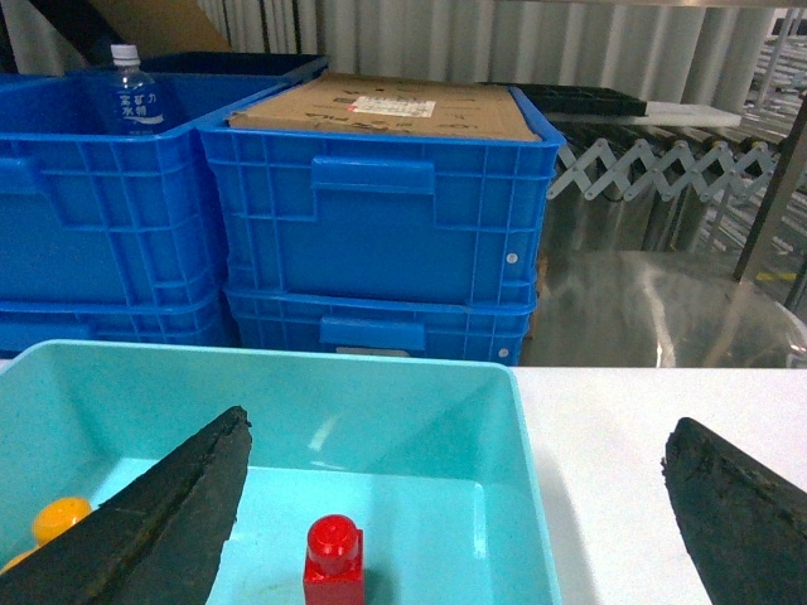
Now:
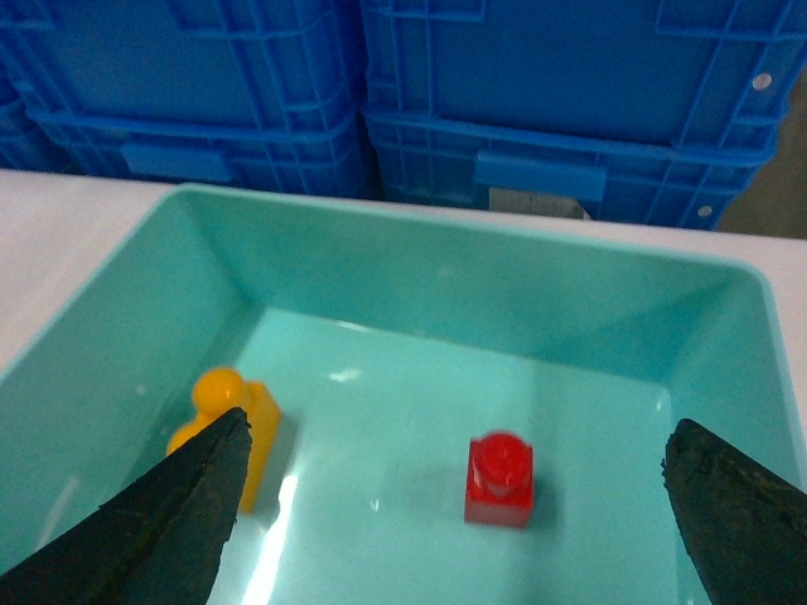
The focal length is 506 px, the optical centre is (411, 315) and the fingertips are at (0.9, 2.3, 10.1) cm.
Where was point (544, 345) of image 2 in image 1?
[376, 458]
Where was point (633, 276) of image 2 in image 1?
[427, 384]
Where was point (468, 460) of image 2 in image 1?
[306, 550]
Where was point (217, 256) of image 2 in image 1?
[74, 406]
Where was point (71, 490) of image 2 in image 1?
out of view
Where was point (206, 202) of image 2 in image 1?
[69, 353]
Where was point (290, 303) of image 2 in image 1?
[146, 448]
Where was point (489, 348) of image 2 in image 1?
[333, 468]
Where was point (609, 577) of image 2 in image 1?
out of view
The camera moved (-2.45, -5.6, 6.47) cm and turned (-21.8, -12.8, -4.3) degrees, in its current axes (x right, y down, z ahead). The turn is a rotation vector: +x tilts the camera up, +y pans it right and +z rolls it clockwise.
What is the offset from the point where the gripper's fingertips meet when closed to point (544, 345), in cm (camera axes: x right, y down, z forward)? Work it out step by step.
In image 1: (376, 458)
Lens distortion: small
Corrected for the turn = (376, 458) rotated by (21.8, 12.8, 4.3) degrees = (487, 263)
Shift in y = 263 - 345 = -82 px
Pixels from centre = 263 - 315 = -52 px
Depth = (focal length × move down - pixels from centre × move ahead) / shift = (506 × (-5.6) - (-52) × 6.47) / (-82) = (-2833.6 - (-336.44)) / (-82) = -2497.16 / (-82) = 30.5 cm
Right of the camera = (x - centre x) × depth / focal length = (544 - 411) × 30.5 / 506 = 8.0 cm
Down from the camera = (y - centre y) × depth / focal length = (345 - 315) × 30.5 / 506 = 1.8 cm
From the fingertips = (right, down, depth) - fingertips = (8.0, 1.8, 30.5) - (0.9, 2.3, 10.1) = (7.1, -0.5, 20.4) cm
Between the fingers? no
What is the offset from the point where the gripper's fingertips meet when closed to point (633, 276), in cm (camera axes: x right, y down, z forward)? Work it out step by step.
In image 1: (427, 384)
Lens distortion: small
Corrected for the turn = (427, 384) rotated by (21.8, 12.8, 4.3) degrees = (548, 193)
Shift in x = 548 - 633 = -85 px
Pixels from centre = 548 - 411 = 137 px
Depth = (focal length × move right - pixels from centre × move ahead) / shift = (506 × (-2.45) - 137 × 6.47) / (-85) = (-1239.7 - 886.39) / (-85) = -2126.09 / (-85) = 25.0 cm
Right of the camera = (x - centre x) × depth / focal length = (633 - 411) × 25.0 / 506 = 11.0 cm
Down from the camera = (y - centre y) × depth / focal length = (276 - 315) × 25.0 / 506 = -1.9 cm
From the fingertips = (right, down, depth) - fingertips = (11.0, -1.9, 25.0) - (0.9, 2.3, 10.1) = (10.1, -4.2, 14.9) cm
Between the fingers? no
